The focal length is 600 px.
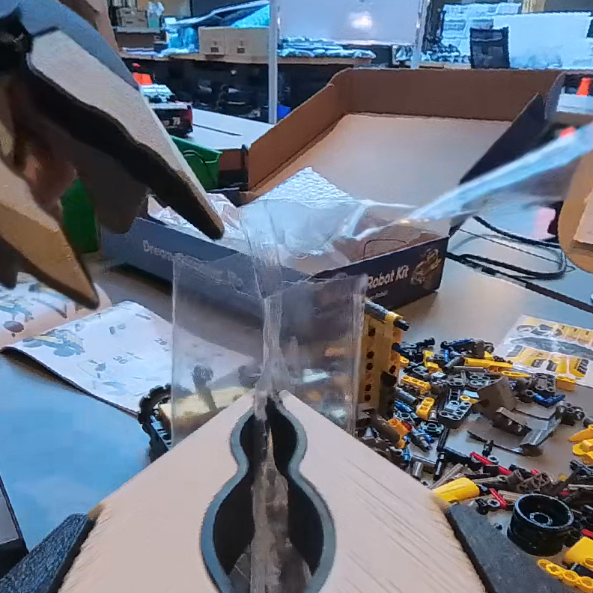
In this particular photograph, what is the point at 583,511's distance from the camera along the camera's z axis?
0.335 m

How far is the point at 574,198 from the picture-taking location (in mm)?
617

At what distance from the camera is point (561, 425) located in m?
0.436

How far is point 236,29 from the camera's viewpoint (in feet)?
11.968

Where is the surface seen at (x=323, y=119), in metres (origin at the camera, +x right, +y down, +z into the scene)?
(0.036, -0.230, 0.965)

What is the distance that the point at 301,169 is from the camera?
2.953ft

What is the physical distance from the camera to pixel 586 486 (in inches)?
13.94

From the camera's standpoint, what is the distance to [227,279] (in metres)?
0.184

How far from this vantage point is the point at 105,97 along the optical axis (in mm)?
251

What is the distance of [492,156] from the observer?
712 mm
